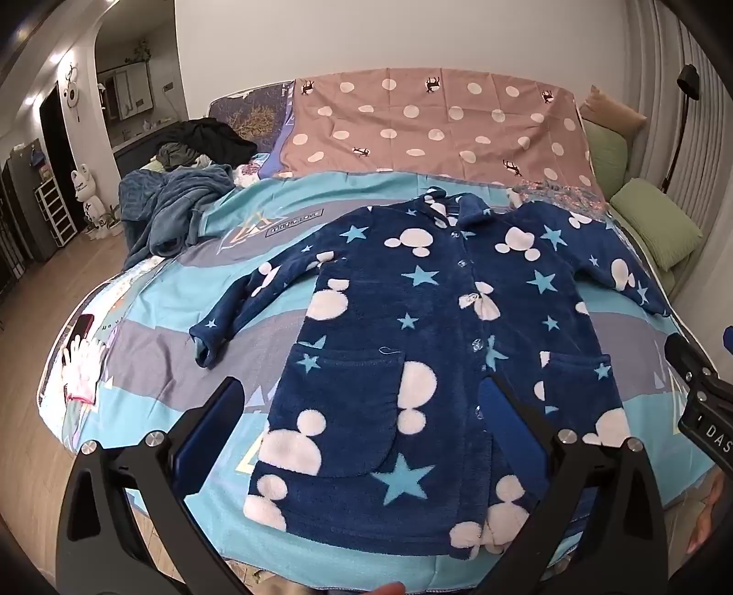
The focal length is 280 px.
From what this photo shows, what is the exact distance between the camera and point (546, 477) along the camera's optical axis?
0.051 meters

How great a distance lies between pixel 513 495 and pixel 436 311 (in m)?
0.226

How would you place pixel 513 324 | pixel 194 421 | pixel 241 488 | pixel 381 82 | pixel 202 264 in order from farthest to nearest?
pixel 381 82 → pixel 202 264 → pixel 513 324 → pixel 241 488 → pixel 194 421

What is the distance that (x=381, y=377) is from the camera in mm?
273

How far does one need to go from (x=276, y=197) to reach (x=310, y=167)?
22.6cm

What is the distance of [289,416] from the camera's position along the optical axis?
0.816 ft

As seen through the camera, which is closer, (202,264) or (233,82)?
(202,264)

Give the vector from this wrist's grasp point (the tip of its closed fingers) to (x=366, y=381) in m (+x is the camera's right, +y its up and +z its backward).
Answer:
(0.003, -0.047, -0.140)

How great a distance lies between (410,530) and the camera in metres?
0.163

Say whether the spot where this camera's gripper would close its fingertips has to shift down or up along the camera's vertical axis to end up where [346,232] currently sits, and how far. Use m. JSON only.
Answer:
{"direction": "up", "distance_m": 0.153}

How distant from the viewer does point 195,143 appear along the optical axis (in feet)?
2.992

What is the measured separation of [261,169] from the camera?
0.946 m

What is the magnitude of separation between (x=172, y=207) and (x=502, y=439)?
0.932 meters

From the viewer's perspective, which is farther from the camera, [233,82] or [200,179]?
[233,82]

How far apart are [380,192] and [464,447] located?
709mm

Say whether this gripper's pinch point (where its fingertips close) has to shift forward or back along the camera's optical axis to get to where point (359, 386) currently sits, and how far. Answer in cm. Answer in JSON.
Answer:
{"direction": "forward", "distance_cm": 13.8}

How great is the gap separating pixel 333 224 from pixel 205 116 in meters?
1.349

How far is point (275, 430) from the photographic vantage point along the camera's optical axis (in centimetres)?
23.8

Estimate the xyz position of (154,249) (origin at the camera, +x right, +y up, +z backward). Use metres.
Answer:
(-0.643, 0.154, -0.685)

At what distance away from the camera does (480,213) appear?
463 mm

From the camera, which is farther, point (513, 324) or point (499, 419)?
point (513, 324)

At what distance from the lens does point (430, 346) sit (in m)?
0.298

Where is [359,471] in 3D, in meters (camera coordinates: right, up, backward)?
(-0.004, -0.146, -0.207)

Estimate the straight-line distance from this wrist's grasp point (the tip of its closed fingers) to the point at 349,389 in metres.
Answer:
0.146

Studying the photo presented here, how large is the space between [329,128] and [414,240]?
861mm

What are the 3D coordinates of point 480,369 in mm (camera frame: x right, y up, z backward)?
(121, -73, -269)

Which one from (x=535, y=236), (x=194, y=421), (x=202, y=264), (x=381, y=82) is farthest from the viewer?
(x=381, y=82)
